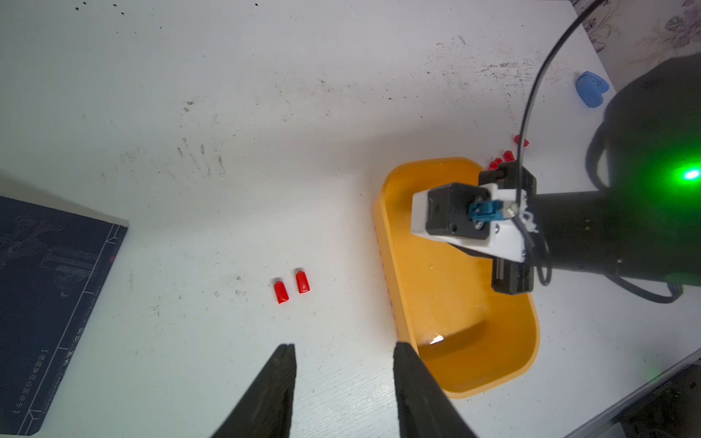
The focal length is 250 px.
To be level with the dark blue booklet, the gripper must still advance 14.5 centimeters.
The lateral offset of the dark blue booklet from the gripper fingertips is 29.0 centimeters to the left.
